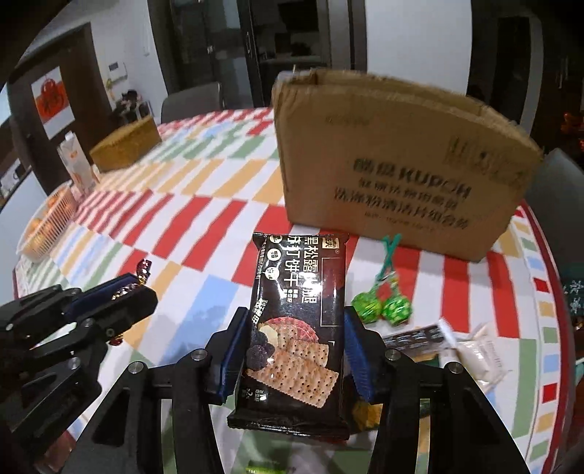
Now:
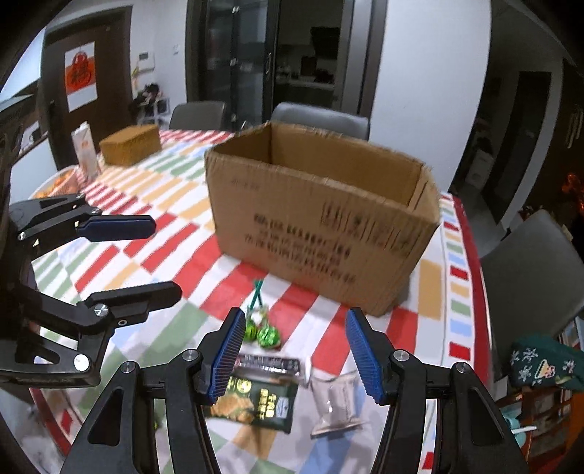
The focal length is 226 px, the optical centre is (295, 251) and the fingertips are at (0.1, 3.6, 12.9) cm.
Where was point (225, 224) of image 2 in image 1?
[302, 183]
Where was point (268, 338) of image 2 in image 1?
[402, 310]
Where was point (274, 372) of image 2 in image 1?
[418, 347]
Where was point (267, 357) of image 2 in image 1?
[408, 332]
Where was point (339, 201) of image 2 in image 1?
[468, 133]
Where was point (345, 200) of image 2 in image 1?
[474, 131]
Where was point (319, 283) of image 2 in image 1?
[426, 235]
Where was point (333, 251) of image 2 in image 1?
[451, 193]
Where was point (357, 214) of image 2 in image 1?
[484, 146]
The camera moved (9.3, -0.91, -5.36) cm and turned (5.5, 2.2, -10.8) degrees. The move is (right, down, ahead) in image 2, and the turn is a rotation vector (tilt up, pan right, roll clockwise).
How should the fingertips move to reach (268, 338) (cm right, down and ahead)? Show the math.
Match in image 1: (402, 310)
Lens distortion: too large to triangulate
Depth by eye ≈ 21.0 cm
Right of the camera ≈ -2.7 cm
Down from the camera ≈ 8.6 cm
Offset = (right, down, depth) - fingertips = (-2.7, 8.6, 21.0) - (0.1, 3.6, 12.9) = (-2.8, 5.0, 8.1) cm
Would closing now pinch that exact spot? no
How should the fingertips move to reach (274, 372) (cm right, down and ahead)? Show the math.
Match in image 1: (418, 347)
Lens distortion: too large to triangulate
Depth by eye ≈ 19.1 cm
Right of the camera ≈ -1.9 cm
Down from the camera ≈ 11.4 cm
Offset = (right, down, depth) - fingertips = (-1.9, 11.4, 19.1) - (0.1, 3.6, 12.9) = (-2.0, 7.8, 6.2) cm
Would closing now pinch that exact spot? no
